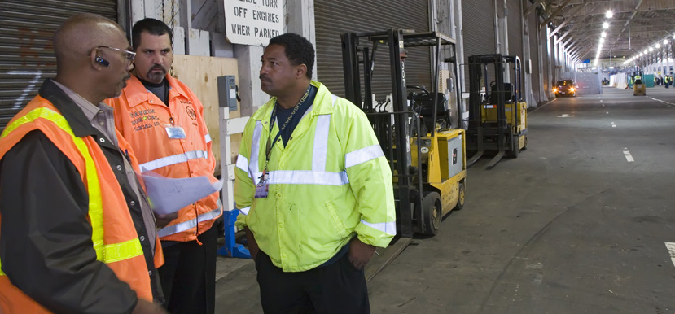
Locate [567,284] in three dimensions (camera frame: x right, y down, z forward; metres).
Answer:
(1.97, 1.09, 4.96)

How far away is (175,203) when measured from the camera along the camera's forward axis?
7.47 ft

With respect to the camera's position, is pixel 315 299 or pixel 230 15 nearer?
pixel 315 299

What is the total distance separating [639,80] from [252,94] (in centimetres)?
4899

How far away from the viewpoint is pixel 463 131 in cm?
868

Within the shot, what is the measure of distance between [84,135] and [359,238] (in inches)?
52.4

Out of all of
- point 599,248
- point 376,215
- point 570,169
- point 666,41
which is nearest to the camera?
point 376,215

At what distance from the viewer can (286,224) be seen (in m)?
2.62

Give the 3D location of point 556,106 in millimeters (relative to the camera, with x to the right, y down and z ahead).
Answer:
(13743, -3142, 36344)

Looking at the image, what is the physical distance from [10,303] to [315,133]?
4.55 feet

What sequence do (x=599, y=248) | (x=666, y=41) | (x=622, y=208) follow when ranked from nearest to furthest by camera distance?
1. (x=599, y=248)
2. (x=622, y=208)
3. (x=666, y=41)

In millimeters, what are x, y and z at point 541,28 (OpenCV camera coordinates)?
(15227, -9616, 43156)

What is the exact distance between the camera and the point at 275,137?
273cm

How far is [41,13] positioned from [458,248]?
15.2 feet

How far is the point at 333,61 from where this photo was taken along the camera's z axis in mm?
9742

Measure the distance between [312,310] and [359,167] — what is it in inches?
30.5

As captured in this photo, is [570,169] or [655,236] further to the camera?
[570,169]

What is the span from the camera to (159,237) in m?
2.81

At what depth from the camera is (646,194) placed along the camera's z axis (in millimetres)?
8711

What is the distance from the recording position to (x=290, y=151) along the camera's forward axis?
2.62 m

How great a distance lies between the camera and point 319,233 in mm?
2576

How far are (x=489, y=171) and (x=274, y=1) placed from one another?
21.2ft

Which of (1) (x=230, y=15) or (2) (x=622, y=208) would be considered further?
(2) (x=622, y=208)
